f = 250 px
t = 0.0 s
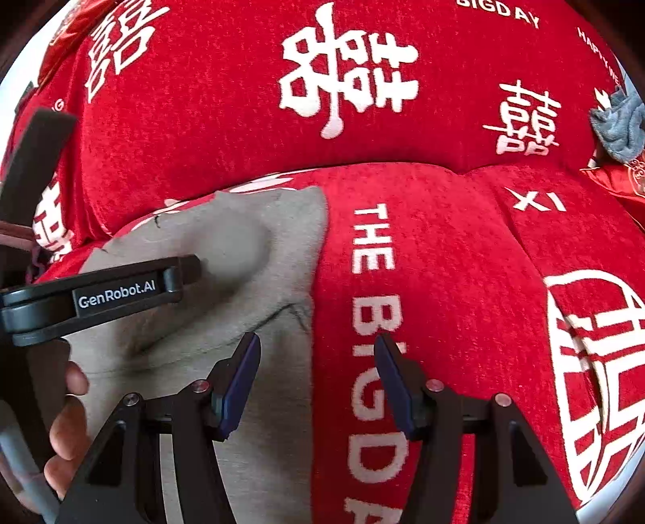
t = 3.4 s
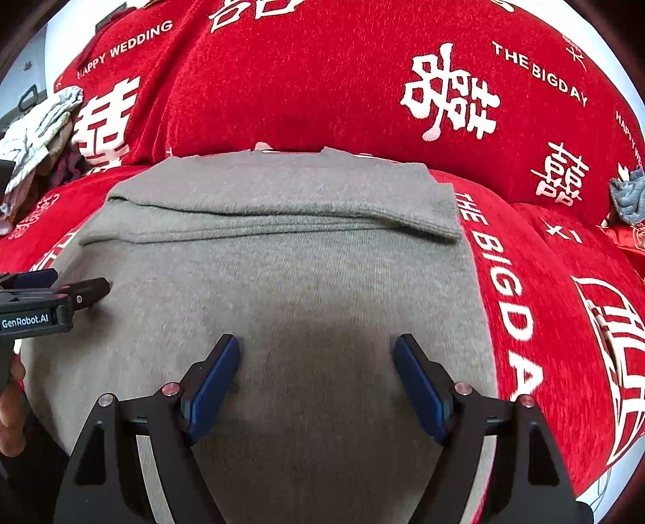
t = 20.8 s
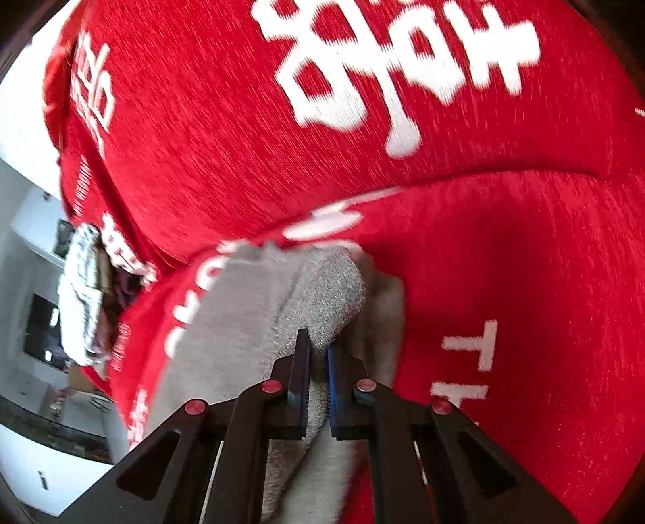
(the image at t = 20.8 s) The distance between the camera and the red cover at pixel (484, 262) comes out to 13.8 cm.
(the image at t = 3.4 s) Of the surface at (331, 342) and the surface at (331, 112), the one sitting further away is the surface at (331, 112).
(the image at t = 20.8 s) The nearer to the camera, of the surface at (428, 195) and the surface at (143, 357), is the surface at (428, 195).
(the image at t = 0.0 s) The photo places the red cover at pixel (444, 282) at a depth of 17.6 cm.
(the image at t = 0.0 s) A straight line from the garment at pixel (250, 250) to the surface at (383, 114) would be 25.0 cm long.
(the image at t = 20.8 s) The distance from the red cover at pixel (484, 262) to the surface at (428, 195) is 8.7 cm.
